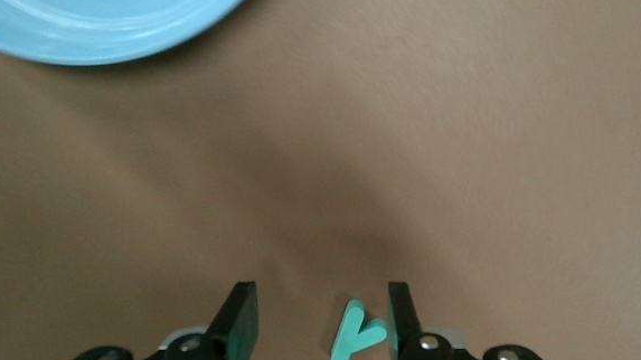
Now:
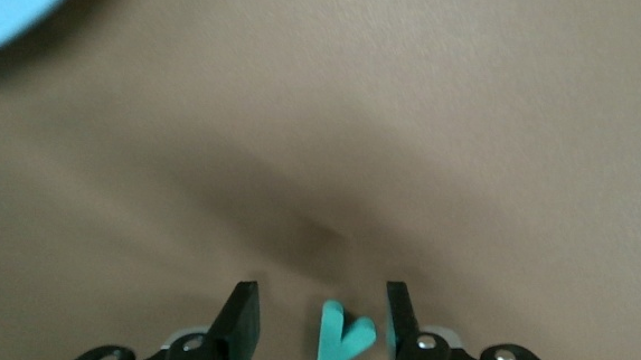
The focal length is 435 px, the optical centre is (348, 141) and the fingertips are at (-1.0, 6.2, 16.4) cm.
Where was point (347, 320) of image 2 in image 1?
[367, 315]
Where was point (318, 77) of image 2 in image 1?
[384, 121]
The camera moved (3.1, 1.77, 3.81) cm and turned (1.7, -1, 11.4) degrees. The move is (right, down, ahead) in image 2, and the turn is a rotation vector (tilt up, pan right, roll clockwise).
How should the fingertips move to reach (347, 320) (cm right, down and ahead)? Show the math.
In image 1: (367, 315)
Lens distortion: small
Corrected for the turn = (367, 315) rotated by (-1.7, 1, -11.4) degrees = (411, 322)
Disparity in x = 411 - 347 = 64 px
Pixels from centre = 411 - 348 = 63 px
Depth = (focal length * move right - pixels from centre * move ahead) / disparity = (435 * 3.1 - 63 * 3.81) / 64 = (1348.5 - 240.03) / 64 = 1108.47 / 64 = 17.3 cm
Right of the camera = (x - centre x) * depth / focal length = (347 - 348) * 17.3 / 435 = 0.0 cm
Down from the camera = (y - centre y) * depth / focal length = (320 - 141) * 17.3 / 435 = 7.1 cm
Offset = (right, down, depth) - fingertips = (0.0, 7.1, 17.3) - (-1.0, 6.2, 16.4) = (1.0, 0.9, 0.9) cm
Is that point where the fingertips would close? maybe
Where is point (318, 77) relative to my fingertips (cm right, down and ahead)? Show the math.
In image 1: (384, 121)
Lens distortion: small
Corrected for the turn = (384, 121) rotated by (-1.7, 1, -11.4) degrees = (388, 126)
Disparity in x = 388 - 318 = 70 px
Pixels from centre = 388 - 348 = 40 px
Depth = (focal length * move right - pixels from centre * move ahead) / disparity = (435 * 3.1 - 40 * 3.81) / 70 = (1348.5 - 152.4) / 70 = 1196.1 / 70 = 17.1 cm
Right of the camera = (x - centre x) * depth / focal length = (318 - 348) * 17.1 / 435 = -1.2 cm
Down from the camera = (y - centre y) * depth / focal length = (77 - 141) * 17.1 / 435 = -2.5 cm
Offset = (right, down, depth) - fingertips = (-1.2, -2.5, 17.1) - (-1.0, 6.2, 16.4) = (-0.2, -8.7, 0.7) cm
Is that point where the fingertips would close? no
